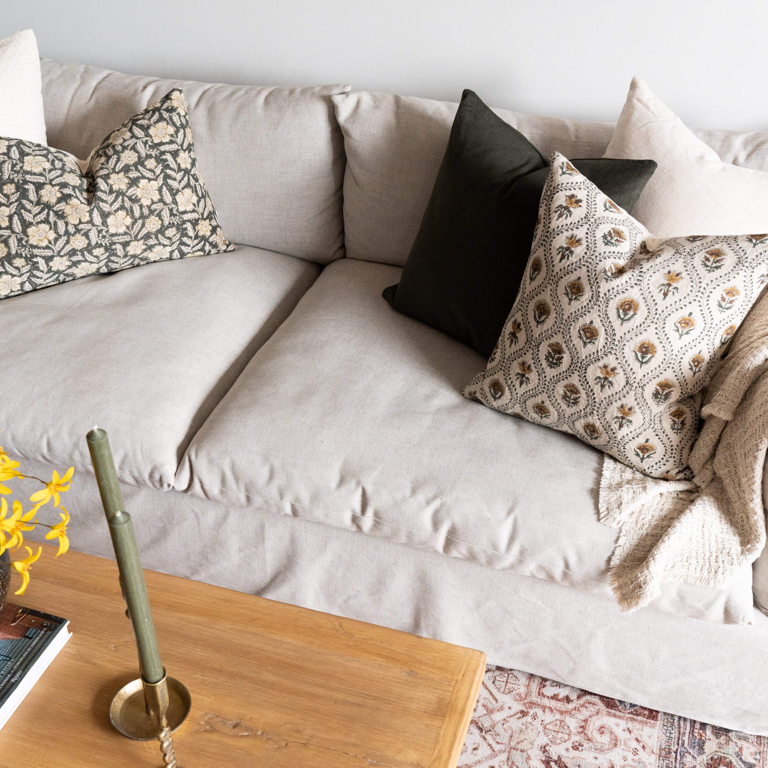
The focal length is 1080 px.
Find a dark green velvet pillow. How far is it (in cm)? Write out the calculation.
Pixel: (488, 224)
Endpoints: (419, 319), (539, 153)
Size in the image = sqrt((539 - 419)^2 + (319 - 153)^2) = 205 px
Real size: about 38.3 cm
Depth = focal length * real size / size in the image = 1080 * 38.3 / 205 = 201.8 cm
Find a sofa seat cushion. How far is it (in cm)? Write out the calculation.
Pixel: (411, 447)
Endpoints: (242, 374), (749, 604)
Size in the image = sqrt((749 - 242)^2 + (604 - 374)^2) = 557 px
Real size: about 96.3 cm
Depth = focal length * real size / size in the image = 1080 * 96.3 / 557 = 186.7 cm
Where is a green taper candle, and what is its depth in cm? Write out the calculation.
Pixel: (125, 557)
Endpoints: (95, 428), (157, 682)
Size in the image = sqrt((157 - 95)^2 + (682 - 428)^2) = 261 px
Real size: about 30.2 cm
Depth = focal length * real size / size in the image = 1080 * 30.2 / 261 = 125.0 cm
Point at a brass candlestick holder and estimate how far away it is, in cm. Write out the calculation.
Pixel: (150, 709)
Endpoints: (110, 719), (190, 698)
Size in the image = sqrt((190 - 110)^2 + (719 - 698)^2) = 83 px
Real size: about 11.0 cm
Depth = focal length * real size / size in the image = 1080 * 11.0 / 83 = 143.1 cm
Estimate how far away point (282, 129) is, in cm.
232.2
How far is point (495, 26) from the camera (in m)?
2.344
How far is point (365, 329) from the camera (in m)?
2.128
